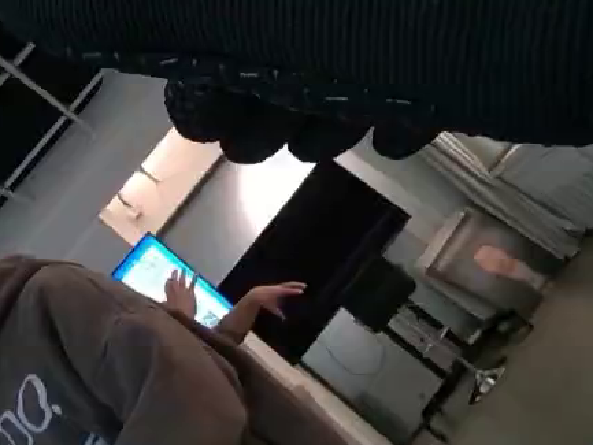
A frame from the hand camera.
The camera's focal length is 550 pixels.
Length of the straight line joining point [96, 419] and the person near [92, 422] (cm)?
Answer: 0.6cm.
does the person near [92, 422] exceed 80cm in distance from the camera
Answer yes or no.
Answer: No.
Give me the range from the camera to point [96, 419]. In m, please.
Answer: 0.529m.
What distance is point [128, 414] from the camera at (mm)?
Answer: 495mm.
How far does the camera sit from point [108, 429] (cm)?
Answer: 52.3cm.
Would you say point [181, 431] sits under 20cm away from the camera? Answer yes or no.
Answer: No.
